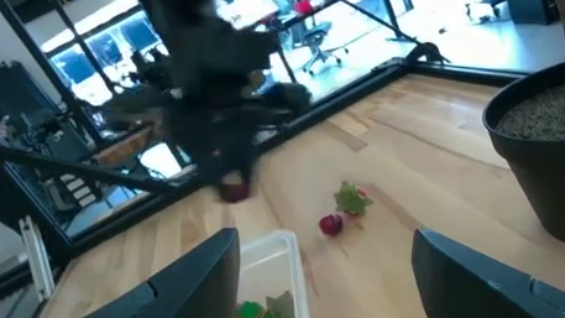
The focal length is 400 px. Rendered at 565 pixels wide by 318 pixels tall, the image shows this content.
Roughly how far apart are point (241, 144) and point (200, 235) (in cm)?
25.9

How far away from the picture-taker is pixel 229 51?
33.7cm

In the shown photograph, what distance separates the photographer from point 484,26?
11.703 ft

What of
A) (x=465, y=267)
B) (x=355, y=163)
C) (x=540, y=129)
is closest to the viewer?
(x=465, y=267)

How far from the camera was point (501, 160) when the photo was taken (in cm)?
39.4

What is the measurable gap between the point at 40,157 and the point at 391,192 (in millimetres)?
593

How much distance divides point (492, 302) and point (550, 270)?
0.243m

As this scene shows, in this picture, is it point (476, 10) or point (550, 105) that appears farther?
point (476, 10)

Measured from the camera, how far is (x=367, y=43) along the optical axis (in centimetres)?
371.0

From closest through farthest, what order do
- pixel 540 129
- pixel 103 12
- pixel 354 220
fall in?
pixel 540 129 → pixel 354 220 → pixel 103 12

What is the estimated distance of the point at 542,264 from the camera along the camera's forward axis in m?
0.268

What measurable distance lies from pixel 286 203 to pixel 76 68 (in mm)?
3221

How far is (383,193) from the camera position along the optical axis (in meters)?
0.442

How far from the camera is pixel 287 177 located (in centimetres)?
60.4

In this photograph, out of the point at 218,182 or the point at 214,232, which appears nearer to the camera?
the point at 218,182

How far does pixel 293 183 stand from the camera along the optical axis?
57.6 centimetres

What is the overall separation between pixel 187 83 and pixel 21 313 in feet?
1.768

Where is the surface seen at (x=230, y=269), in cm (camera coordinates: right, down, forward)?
(-1.2, 2.5, 9.1)

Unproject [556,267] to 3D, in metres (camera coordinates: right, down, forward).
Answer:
(0.185, 0.074, 0.260)

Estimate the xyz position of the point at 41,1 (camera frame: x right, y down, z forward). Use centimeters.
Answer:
(-185.4, -120.4, 321.8)

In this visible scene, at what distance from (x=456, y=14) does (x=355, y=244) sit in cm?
407.6

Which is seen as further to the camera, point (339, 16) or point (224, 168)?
point (339, 16)

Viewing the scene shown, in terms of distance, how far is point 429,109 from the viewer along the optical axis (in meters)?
0.583
